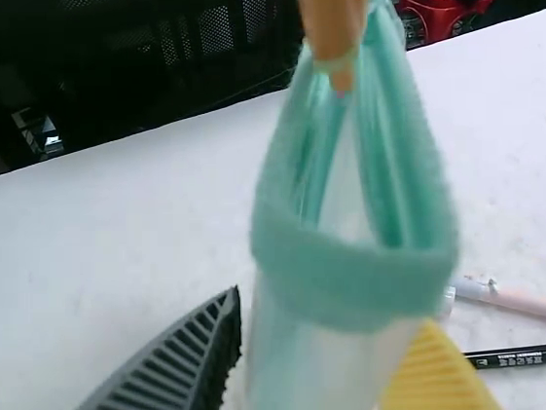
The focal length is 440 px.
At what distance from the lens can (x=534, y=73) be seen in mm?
488

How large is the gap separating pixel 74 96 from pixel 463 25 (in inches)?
63.34

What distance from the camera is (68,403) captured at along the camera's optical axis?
25.9cm

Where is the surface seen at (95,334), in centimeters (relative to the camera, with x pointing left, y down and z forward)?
(11.9, 8.7, 29.3)

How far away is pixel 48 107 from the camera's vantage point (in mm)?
594

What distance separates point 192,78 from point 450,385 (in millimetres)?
577

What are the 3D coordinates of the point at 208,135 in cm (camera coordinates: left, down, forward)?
(6.7, -7.2, 45.9)

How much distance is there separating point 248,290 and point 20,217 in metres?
0.23

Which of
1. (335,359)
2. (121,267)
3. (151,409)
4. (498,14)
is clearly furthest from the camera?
(498,14)

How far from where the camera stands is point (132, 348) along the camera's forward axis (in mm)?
282

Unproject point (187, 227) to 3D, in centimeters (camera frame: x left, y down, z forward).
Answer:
(7.1, 1.9, 36.2)

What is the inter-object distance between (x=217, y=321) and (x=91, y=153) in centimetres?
38.9

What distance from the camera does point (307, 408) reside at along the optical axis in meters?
0.13

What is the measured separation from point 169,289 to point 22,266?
129mm

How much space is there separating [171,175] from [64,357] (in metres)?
0.19

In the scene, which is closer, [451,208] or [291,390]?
[291,390]

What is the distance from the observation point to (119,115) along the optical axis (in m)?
0.62

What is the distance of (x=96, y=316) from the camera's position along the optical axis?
30.4cm

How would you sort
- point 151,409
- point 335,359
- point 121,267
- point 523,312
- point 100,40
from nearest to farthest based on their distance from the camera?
1. point 151,409
2. point 335,359
3. point 523,312
4. point 121,267
5. point 100,40

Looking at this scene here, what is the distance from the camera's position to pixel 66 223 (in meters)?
0.38

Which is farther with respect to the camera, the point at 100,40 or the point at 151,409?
the point at 100,40

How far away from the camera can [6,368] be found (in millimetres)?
281

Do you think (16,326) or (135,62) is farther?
(135,62)
